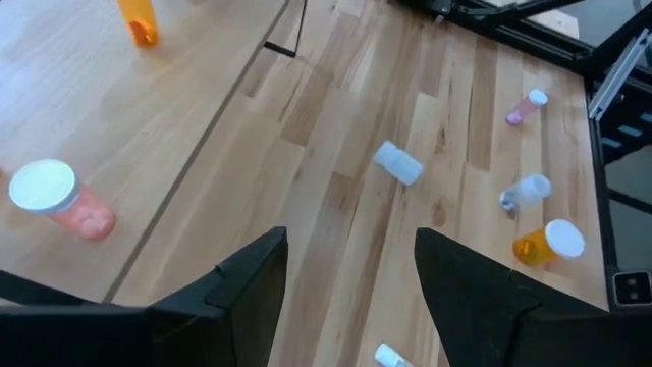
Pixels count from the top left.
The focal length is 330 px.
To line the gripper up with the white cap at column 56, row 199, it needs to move 0.14 m left.
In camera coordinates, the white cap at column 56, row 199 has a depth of 0.15 m.
